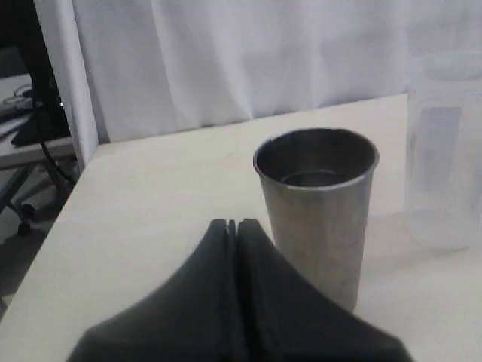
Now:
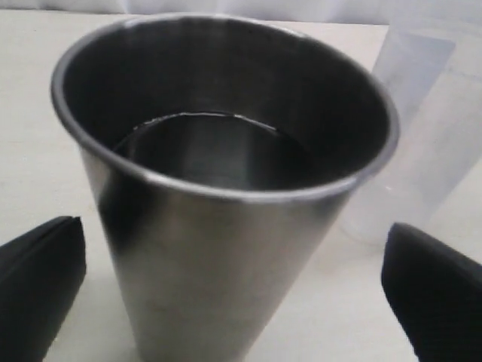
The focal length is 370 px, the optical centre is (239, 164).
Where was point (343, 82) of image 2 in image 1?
[360, 147]
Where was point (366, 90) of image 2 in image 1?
[368, 149]
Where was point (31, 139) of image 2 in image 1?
[212, 205]
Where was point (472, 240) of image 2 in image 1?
out of view
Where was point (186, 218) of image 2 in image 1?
[297, 198]
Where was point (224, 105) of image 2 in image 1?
[313, 166]
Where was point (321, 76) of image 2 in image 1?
[352, 146]
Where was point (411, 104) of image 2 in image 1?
[424, 149]
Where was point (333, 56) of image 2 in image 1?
[355, 137]
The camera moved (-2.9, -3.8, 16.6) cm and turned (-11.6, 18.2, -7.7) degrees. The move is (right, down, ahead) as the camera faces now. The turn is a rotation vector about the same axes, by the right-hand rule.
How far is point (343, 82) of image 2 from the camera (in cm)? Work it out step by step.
Match in image 1: (360, 147)
Lens distortion: small
With the camera's turn undone = (360, 147) rotated by (11.6, -18.2, 7.7) degrees = (246, 81)
Shift in x = 246 - 343 = -97 px
Pixels from centre = 246 - 239 = 7 px
Depth = (focal length * move right - pixels from centre * move ahead) / shift = (370 * (-2.9) - 7 * 16.6) / (-97) = (-1073 - 116.2) / (-97) = -1189.2 / (-97) = 12.3 cm
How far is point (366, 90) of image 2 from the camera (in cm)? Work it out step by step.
Match in image 1: (368, 149)
Lens distortion: small
With the camera's turn undone = (368, 149) rotated by (11.6, -18.2, 7.7) degrees = (253, 84)
Shift in x = 253 - 366 = -113 px
Pixels from centre = 253 - 239 = 14 px
Depth = (focal length * move right - pixels from centre * move ahead) / shift = (370 * (-2.9) - 14 * 16.6) / (-113) = (-1073 - 232.4) / (-113) = -1305.4 / (-113) = 11.6 cm
